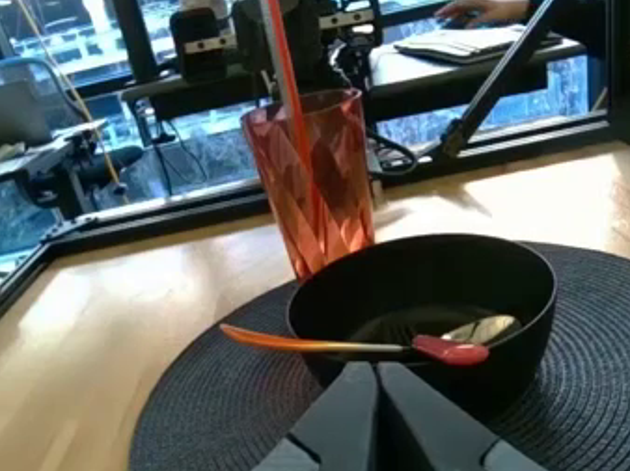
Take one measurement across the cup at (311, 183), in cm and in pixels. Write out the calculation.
Real size ≈ 7.6 cm
Endpoints: (269, 198), (366, 164)
Apparent size = sqrt((366 - 269)^2 + (198 - 164)^2) = 103 px
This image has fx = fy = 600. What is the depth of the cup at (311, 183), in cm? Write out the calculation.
Depth = focal length * real size / apparent size = 600 * 7.6 / 103 = 44.3 cm
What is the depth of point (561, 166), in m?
0.684
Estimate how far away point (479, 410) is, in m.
0.324
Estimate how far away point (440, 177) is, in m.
0.731
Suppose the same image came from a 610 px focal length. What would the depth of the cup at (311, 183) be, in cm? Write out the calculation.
Depth = focal length * real size / apparent size = 610 * 7.6 / 103 = 45.0 cm
